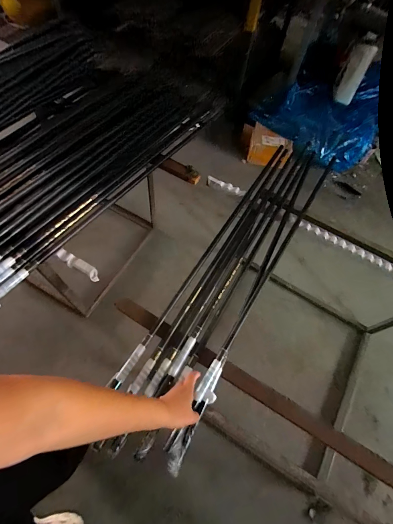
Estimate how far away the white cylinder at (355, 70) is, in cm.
148.3
